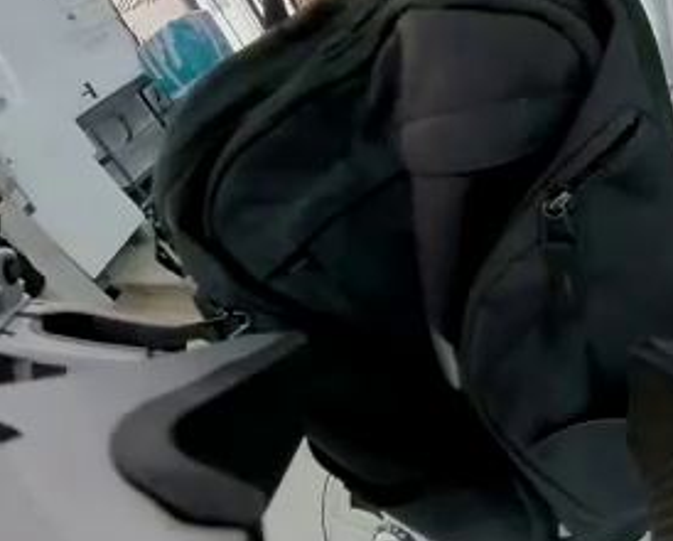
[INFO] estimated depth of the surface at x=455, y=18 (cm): 11
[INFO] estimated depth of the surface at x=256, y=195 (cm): 19
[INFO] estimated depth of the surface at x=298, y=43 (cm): 16
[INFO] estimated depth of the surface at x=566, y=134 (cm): 11
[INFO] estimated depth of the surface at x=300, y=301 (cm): 20
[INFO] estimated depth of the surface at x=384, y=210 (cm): 17
